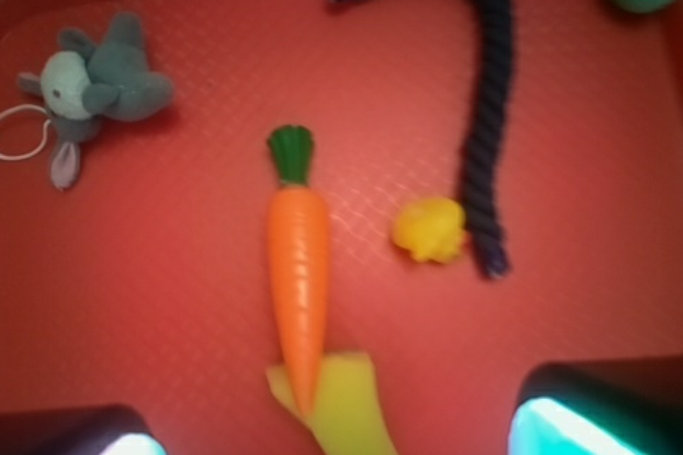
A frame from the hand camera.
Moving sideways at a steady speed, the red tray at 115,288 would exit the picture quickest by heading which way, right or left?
left
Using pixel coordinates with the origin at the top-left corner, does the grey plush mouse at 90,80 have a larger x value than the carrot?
no
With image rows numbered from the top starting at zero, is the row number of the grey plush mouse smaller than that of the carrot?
yes
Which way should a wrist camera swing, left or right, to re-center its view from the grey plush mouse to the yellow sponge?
right
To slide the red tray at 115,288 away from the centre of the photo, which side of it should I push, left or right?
right
